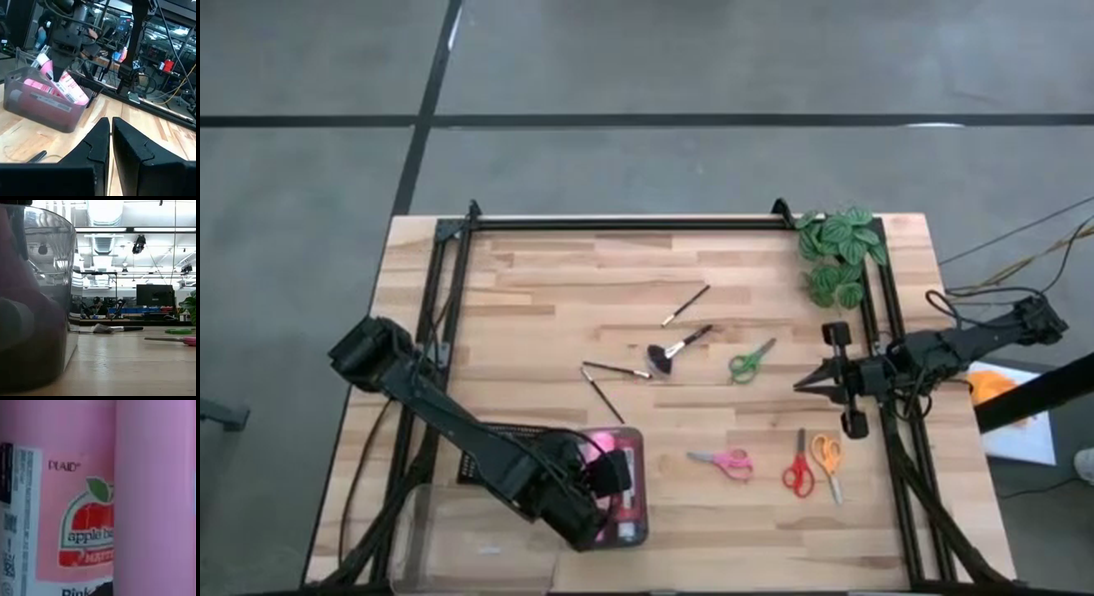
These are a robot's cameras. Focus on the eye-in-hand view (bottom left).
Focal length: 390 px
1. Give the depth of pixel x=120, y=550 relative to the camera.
It's about 88 millimeters away.
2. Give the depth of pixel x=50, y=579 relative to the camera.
It's about 129 millimeters away.
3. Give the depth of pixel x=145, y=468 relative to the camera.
It's about 87 millimeters away.
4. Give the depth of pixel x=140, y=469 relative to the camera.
It's about 87 millimeters away.
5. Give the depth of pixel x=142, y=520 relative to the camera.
It's about 84 millimeters away.
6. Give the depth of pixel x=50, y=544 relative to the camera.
It's about 131 millimeters away.
